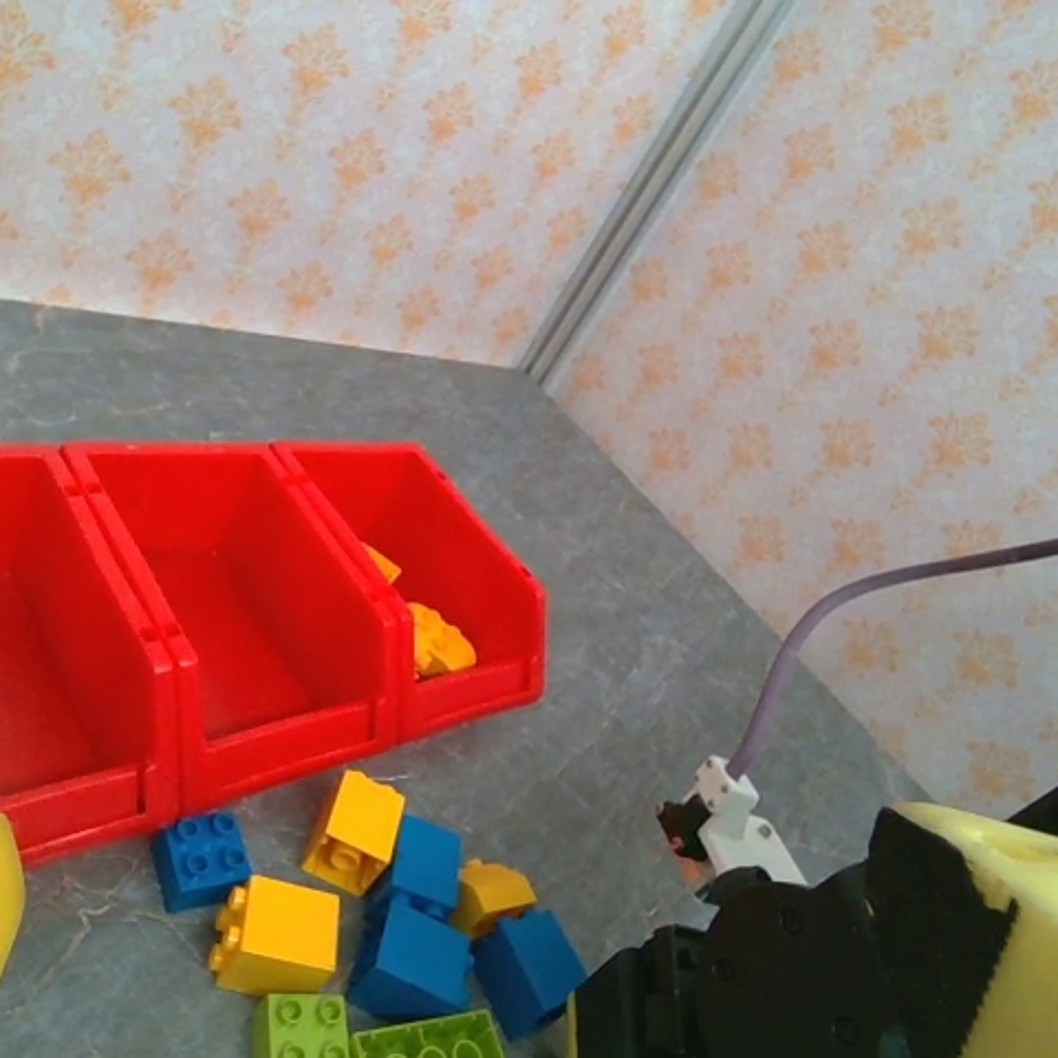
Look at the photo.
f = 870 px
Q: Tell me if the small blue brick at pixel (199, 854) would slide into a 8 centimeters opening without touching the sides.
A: Yes
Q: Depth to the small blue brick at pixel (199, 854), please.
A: It's roughly 35.2 centimeters from the lens.
